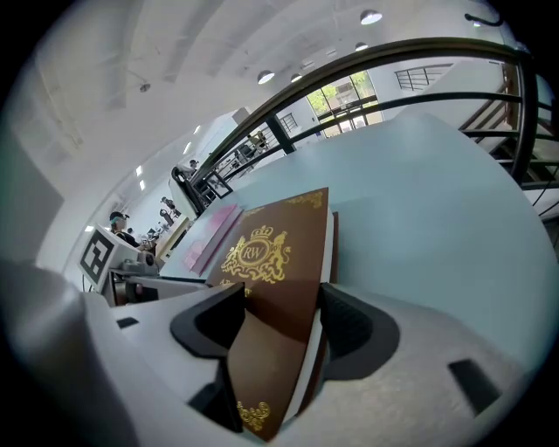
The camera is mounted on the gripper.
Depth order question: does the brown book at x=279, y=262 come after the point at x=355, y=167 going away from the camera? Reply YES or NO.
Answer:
NO.
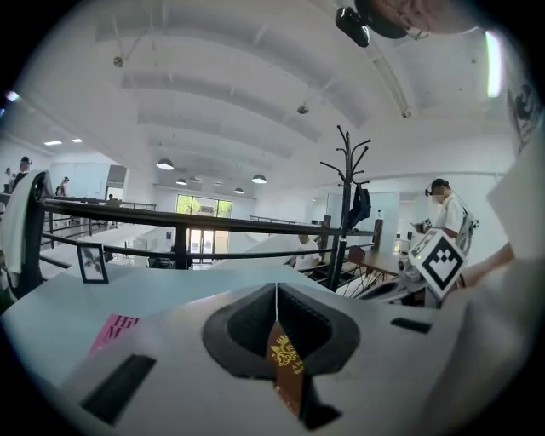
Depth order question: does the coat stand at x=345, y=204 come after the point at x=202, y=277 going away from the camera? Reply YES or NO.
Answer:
YES.
